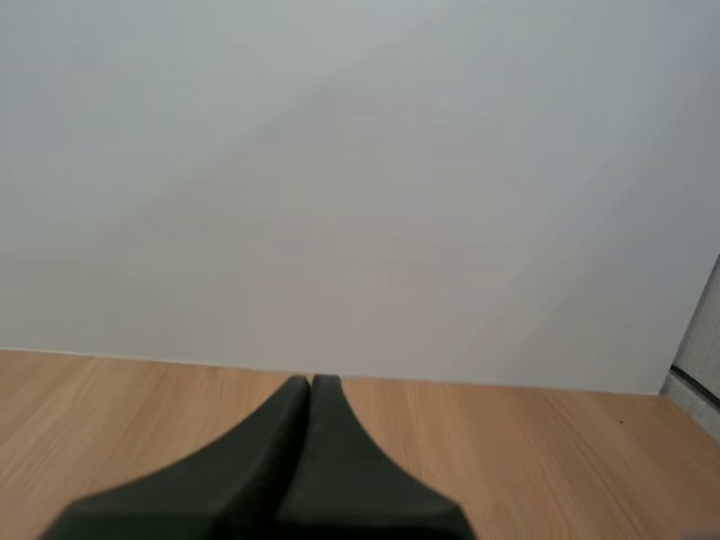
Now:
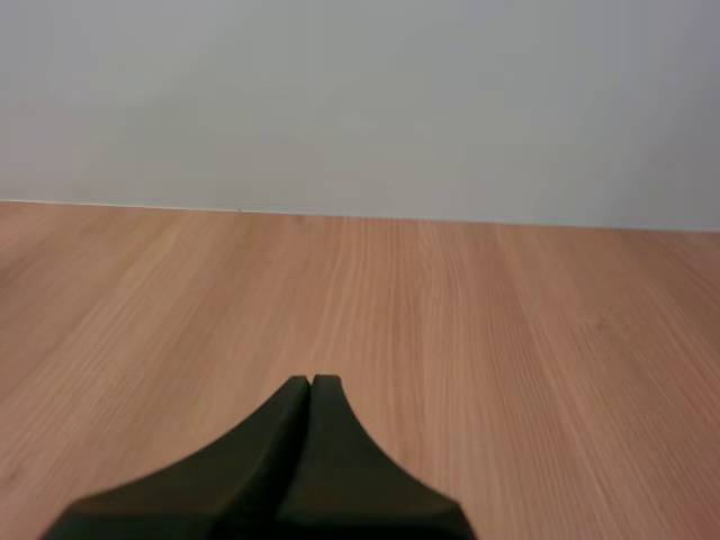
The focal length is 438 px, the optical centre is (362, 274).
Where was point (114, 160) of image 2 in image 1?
[16, 302]
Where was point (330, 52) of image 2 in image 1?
[253, 224]
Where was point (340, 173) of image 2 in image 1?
[257, 328]
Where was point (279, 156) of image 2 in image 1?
[197, 310]
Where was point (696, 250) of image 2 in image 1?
[581, 412]
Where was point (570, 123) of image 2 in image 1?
[470, 296]
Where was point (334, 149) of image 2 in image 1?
[253, 306]
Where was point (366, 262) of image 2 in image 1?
hidden
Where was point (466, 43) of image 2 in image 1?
[378, 226]
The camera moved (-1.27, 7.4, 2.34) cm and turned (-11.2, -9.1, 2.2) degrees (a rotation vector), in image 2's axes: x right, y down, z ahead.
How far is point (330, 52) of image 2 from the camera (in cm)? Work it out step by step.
Match in image 1: (253, 224)
Lens distortion: small
Without the rotation = (253, 224) rotated by (11.2, 9.1, -2.2) degrees = (318, 140)
Parallax in y = 140 − 52 = 88 px
Pixels from centre = 140 − 274 = -134 px
Depth = (focal length × move down − pixels from centre × move ahead) / parallax = (438 × 7.4 − (-134) × 2.34) / 88 = (3241.2 − (-313.56)) / 88 = 3554.76 / 88 = 40.4 cm
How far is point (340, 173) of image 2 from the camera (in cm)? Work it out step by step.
Match in image 1: (257, 328)
Lens distortion: small
Without the rotation = (257, 328) rotated by (11.2, 9.1, -2.2) degrees = (329, 244)
Parallax in y = 244 − 173 = 71 px
Pixels from centre = 244 − 274 = -30 px
Depth = (focal length × move down − pixels from centre × move ahead) / parallax = (438 × 7.4 − (-30) × 2.34) / 71 = (3241.2 − (-70.2)) / 71 = 3311.4 / 71 = 46.6 cm
